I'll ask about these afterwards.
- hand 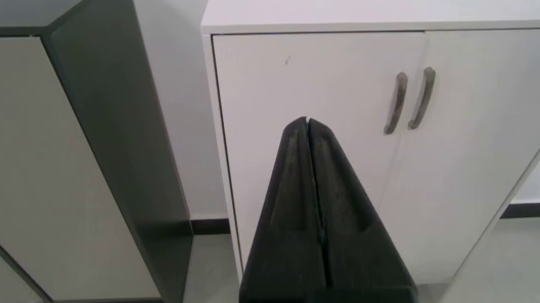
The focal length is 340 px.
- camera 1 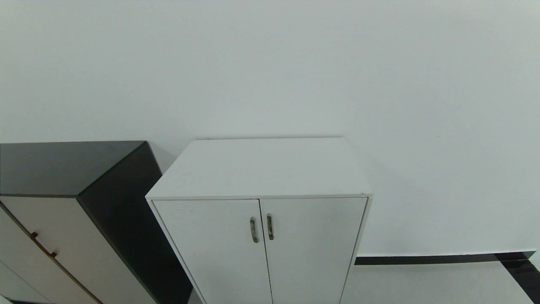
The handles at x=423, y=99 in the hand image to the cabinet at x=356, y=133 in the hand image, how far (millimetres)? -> 99
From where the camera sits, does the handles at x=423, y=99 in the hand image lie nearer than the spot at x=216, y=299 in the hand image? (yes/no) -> yes
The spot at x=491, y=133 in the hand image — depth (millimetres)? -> 497
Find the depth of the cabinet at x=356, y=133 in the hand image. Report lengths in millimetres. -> 481
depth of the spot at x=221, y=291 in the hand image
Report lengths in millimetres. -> 966
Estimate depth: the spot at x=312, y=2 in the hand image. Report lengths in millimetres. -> 429
